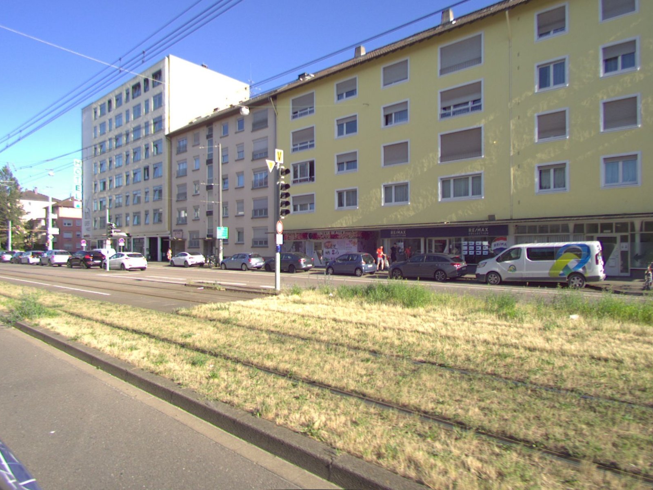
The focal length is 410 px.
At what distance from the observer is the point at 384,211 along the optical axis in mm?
29606

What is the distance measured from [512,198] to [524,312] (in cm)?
1716

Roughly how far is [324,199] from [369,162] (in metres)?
4.99

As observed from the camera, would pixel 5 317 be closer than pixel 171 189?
Yes

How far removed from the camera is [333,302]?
10.8m

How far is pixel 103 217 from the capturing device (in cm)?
6093

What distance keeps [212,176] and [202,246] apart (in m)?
7.57

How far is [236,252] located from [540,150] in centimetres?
2805

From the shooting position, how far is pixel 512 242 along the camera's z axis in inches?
946

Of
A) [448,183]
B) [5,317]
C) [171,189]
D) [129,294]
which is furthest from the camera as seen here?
[171,189]

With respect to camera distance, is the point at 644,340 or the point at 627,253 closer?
the point at 644,340

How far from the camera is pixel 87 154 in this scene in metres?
65.9

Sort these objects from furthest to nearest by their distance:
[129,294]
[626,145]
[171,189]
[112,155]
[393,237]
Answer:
[112,155], [171,189], [393,237], [626,145], [129,294]

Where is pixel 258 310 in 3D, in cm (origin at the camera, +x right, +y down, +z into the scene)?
(-165, 153, 982)

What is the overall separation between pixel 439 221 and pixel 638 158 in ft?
34.8

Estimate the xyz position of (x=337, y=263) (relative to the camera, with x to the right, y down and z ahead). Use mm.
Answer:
(687, 1180, 26884)

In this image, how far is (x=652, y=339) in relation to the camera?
21.4ft

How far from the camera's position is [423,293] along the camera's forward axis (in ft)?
29.8

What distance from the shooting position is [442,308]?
9720 mm

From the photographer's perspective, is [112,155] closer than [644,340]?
No

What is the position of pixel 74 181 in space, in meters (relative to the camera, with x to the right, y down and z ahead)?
(-41.78, -10.26, 66.59)

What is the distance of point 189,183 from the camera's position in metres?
46.6

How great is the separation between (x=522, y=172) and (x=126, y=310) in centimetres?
2200
